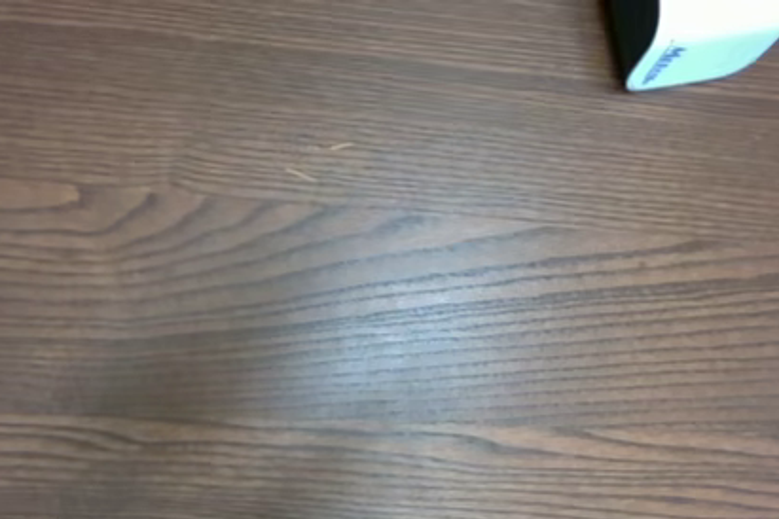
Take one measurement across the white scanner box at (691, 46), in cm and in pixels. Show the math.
Real size ≈ 8.9 cm
Edges: (611, 46), (770, 46)
Apparent size = 770 − 611 = 159 px
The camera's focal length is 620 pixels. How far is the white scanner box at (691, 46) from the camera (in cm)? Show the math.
Depth = focal length × real size / apparent size = 620 × 8.9 / 159 = 34.7 cm
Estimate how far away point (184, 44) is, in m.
0.34
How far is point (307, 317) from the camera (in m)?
0.34
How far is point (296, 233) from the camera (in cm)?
34.1
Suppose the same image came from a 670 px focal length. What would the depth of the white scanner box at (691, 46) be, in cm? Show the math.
Depth = focal length × real size / apparent size = 670 × 8.9 / 159 = 37.5 cm
